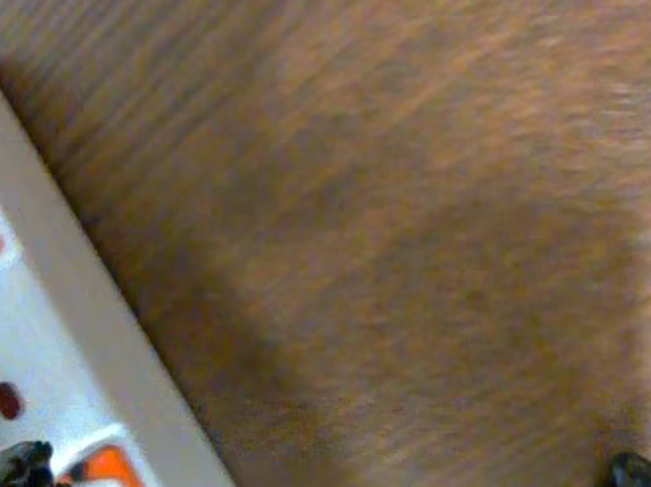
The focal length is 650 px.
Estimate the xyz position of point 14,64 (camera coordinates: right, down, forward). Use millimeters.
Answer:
(-66, -38, 138)

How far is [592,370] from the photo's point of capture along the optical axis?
0.099 metres

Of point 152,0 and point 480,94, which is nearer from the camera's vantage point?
point 480,94

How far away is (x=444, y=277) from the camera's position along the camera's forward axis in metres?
0.107

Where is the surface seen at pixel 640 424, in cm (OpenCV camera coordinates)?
(4.8, 2.8, 9.7)

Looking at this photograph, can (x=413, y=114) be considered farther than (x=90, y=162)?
No

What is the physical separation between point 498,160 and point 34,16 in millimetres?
100

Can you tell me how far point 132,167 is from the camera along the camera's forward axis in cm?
12.8

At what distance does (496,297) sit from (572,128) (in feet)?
0.094

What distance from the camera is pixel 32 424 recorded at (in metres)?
0.106

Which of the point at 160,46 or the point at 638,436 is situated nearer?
the point at 638,436

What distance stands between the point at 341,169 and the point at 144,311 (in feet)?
0.164

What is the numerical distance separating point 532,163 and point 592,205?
0.036 feet

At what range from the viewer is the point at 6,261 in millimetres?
109

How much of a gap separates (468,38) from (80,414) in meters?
0.088

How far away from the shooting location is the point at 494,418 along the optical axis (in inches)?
4.13

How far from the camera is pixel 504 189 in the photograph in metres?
0.102

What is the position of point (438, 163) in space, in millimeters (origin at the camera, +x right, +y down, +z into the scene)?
(19, -13, 106)

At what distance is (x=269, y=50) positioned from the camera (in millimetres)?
116

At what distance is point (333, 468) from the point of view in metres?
0.117

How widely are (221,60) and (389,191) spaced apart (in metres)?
0.040
